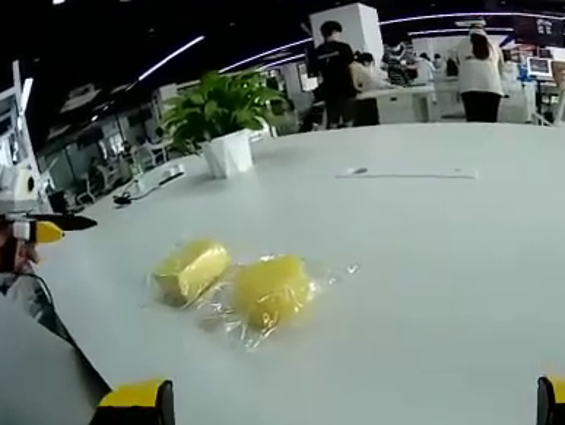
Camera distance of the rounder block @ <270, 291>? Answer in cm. 27.9
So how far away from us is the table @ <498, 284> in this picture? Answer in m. 0.237
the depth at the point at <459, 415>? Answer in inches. 5.6
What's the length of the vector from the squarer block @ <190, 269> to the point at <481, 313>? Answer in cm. 33.4
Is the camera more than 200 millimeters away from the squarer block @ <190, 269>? Yes.
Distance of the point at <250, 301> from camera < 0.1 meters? No.
